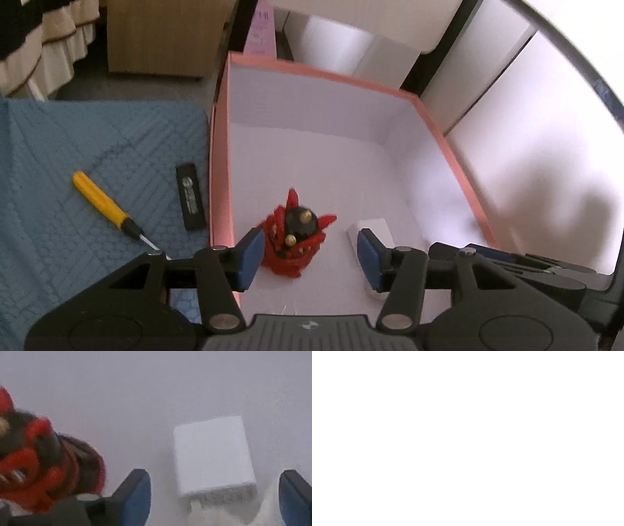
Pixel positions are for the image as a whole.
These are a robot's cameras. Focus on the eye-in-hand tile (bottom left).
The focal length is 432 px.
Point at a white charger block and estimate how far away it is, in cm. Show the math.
Location: (214, 460)
Opposite edges: (204, 420), (220, 503)
Size in the image = √((220 - 204)² + (503 - 420)²) = 85 px
True size ≈ 5.5 cm
Depth = focal length · true size / size in the image = 432 · 5.5 / 85 = 28.0 cm
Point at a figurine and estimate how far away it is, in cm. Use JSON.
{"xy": [27, 459], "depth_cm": 22.3}
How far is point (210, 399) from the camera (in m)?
0.330
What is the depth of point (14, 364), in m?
0.372
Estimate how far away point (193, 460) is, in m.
0.264
